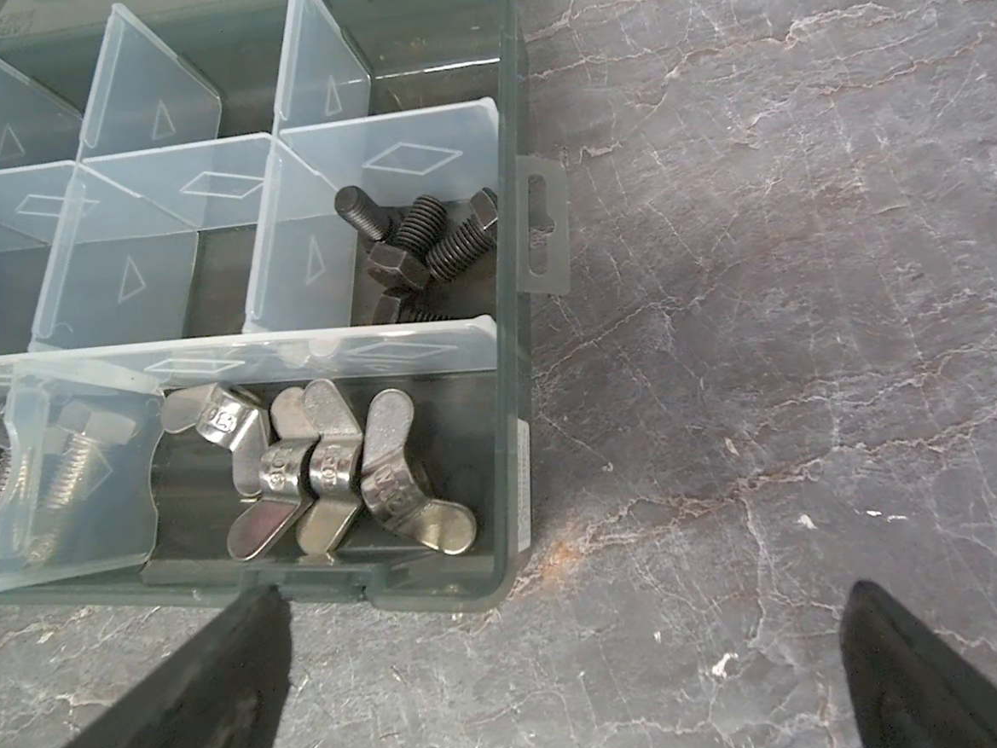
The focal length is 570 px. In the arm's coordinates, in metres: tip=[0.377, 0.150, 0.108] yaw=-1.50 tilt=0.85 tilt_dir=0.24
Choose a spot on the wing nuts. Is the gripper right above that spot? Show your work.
Wing nuts: pixel (338, 472)
Spot straight below the gripper: (614, 580)
Gap right in the image ≈ -0.086 m
Gap up in the image ≈ 0.030 m
Image right, in the arm's axes = (cos(yaw), sin(yaw)) = (cos(-1.50), sin(-1.50)) = (0.071, -0.997)
Image up, in the arm's axes = (-sin(yaw), cos(yaw)) = (0.997, 0.071)
Move = gap right × image right + gap up × image up = -0.086 × (0.071, -0.997) + 0.030 × (0.997, 0.071) = (0.024, 0.088) m
Goal = tip + move = (0.377, 0.150) + (0.024, 0.088) = (0.401, 0.238) m
Distance to move = √(0.024² + 0.088²) = 0.091 m
Lined up (within 0.02 m)? 0.091 ≥ 0.02, so no
